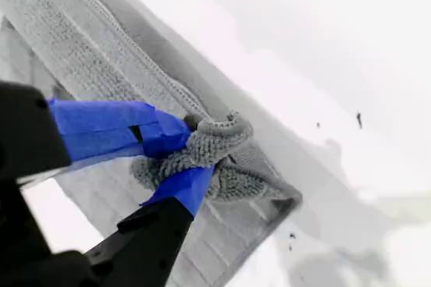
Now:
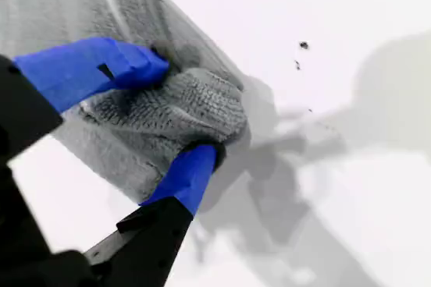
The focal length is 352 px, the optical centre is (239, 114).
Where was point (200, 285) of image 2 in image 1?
out of view
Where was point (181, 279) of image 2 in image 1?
out of view
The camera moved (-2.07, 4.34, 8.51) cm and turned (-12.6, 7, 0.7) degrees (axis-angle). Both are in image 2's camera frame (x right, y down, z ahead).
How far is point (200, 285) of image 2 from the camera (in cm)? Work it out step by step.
Same point in image 1: out of view, so can't triangulate
Depth ≈ 21.4 cm
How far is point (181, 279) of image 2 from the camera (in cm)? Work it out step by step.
Same point in image 1: out of view, so can't triangulate
Depth ≈ 22.0 cm
